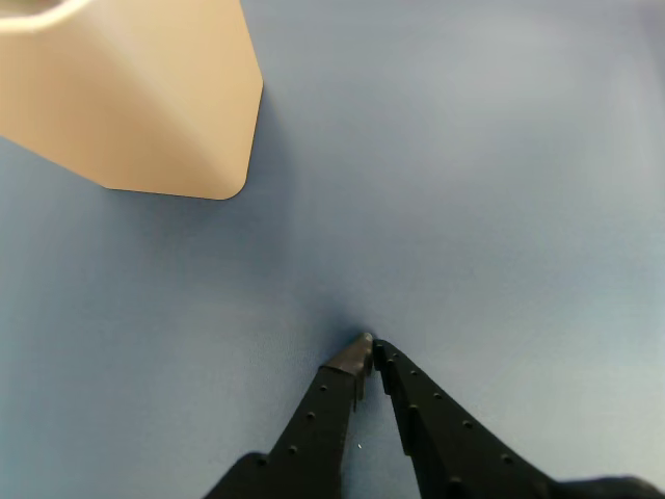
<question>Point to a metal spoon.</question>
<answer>Can't see any metal spoon.</answer>
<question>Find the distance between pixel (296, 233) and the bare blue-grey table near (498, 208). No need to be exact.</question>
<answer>Approx. 0.11m.</answer>
